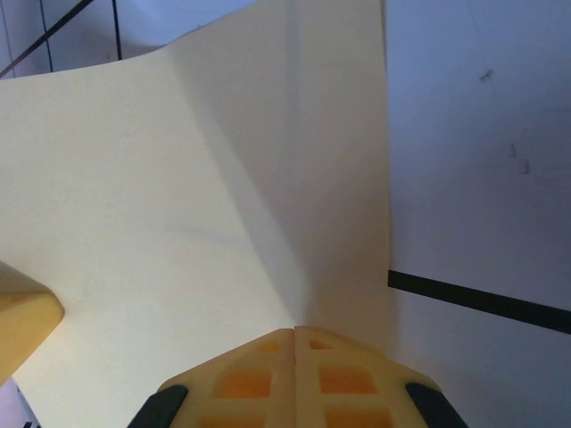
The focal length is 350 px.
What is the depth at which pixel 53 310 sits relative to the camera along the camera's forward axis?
0.529 feet

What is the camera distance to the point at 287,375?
0.067 meters

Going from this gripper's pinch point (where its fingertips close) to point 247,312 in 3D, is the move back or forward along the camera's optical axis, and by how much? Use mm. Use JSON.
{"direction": "forward", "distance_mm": 23}

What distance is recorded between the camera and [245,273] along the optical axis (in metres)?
0.114

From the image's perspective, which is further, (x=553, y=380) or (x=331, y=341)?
(x=331, y=341)

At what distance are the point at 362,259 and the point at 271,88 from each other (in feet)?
0.167

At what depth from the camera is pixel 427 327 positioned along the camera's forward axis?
7.5 centimetres

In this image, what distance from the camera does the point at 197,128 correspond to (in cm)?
12.0

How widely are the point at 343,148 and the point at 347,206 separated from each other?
1.4 centimetres

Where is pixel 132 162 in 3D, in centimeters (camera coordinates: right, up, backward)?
(-6.2, 2.2, -14.3)

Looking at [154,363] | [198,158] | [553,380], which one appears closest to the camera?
[553,380]

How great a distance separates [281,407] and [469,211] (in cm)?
4.8

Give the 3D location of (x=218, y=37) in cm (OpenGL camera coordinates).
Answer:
(-2.0, 5.4, -10.5)

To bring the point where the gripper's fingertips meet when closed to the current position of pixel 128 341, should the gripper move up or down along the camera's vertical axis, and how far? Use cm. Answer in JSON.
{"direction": "down", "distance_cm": 2.0}

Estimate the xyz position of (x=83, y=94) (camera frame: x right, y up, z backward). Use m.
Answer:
(-0.088, 0.053, -0.152)

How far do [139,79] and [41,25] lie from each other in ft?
0.447

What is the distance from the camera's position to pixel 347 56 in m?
0.077

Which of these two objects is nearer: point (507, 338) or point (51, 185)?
point (507, 338)

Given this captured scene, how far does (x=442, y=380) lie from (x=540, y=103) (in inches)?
2.23

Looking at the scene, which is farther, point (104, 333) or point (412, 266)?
point (104, 333)

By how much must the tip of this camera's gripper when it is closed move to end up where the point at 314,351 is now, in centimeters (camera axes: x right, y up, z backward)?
(0.4, 0.5, 1.7)

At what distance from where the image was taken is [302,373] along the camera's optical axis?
0.067 metres

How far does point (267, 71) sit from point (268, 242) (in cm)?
4.8

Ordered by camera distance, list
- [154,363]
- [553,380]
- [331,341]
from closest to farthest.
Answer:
[553,380] → [331,341] → [154,363]

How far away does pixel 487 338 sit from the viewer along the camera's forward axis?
0.067m

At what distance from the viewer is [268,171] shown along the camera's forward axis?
10.0 centimetres

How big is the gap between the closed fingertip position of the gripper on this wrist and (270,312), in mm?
18
